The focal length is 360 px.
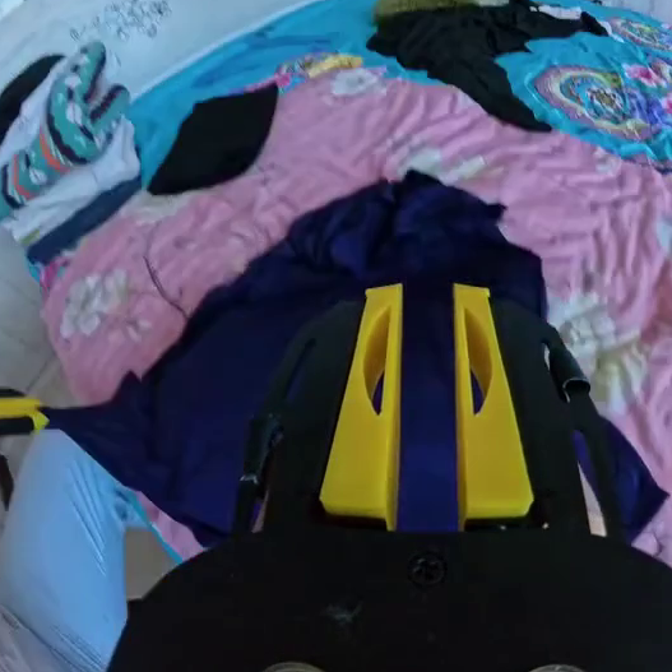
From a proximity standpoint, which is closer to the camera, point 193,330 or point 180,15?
point 193,330

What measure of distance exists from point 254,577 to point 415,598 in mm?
25

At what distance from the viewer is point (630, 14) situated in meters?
0.668

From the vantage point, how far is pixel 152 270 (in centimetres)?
55.1

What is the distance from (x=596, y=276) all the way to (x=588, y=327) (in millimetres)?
75

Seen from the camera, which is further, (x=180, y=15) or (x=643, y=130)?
(x=180, y=15)

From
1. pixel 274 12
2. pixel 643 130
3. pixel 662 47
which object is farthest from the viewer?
pixel 274 12

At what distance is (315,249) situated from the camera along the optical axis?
463 mm

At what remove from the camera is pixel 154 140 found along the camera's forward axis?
79.2 cm

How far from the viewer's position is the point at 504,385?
75 mm

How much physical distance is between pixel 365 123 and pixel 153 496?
0.676 m

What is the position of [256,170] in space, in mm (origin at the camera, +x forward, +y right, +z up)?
(600, -153, 288)

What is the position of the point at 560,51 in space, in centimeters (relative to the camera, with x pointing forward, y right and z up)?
(61.0, 55.2, 74.9)

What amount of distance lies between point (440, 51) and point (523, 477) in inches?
37.08

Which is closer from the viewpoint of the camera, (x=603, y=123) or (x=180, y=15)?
(x=603, y=123)

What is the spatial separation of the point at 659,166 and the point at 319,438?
0.716 metres

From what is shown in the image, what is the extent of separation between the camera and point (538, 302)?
14.16 inches

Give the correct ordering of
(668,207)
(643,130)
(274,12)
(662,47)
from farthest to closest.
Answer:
(274,12), (662,47), (643,130), (668,207)

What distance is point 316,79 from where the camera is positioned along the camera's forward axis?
71.8cm

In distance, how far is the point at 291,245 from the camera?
486 mm

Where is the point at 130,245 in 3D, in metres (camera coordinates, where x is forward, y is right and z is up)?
(0.593, -0.378, 0.147)

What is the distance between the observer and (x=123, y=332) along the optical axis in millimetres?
518

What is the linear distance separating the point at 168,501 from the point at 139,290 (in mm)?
321
